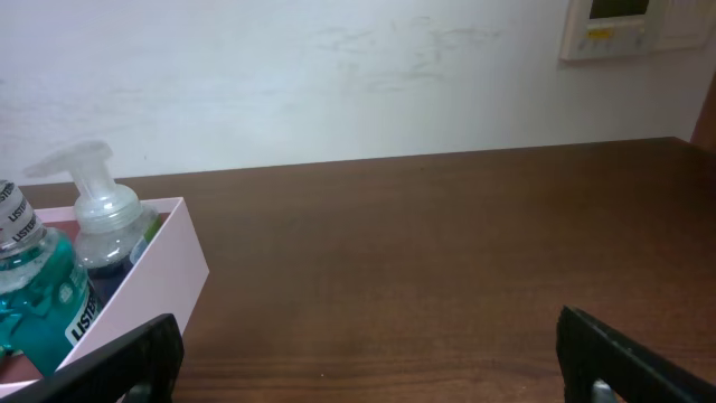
The Euclidean distance from the gripper fingertips to the bottle @ x=50, y=308 is 21.2 centimeters.
